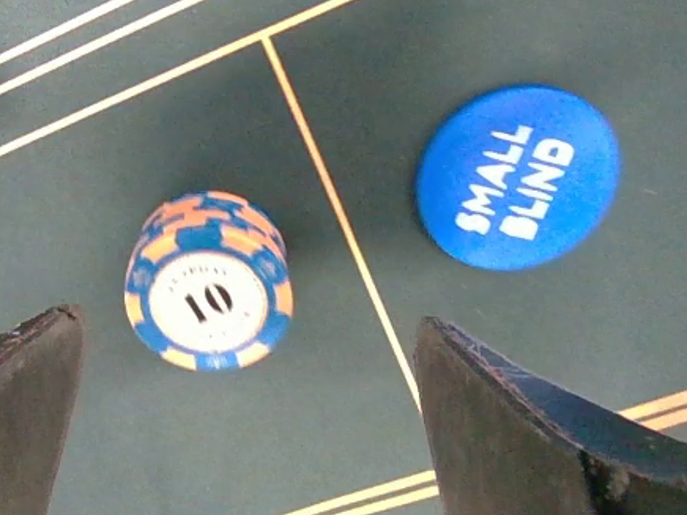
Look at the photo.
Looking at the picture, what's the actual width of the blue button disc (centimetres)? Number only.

5.0

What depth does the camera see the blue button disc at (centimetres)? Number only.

16.7

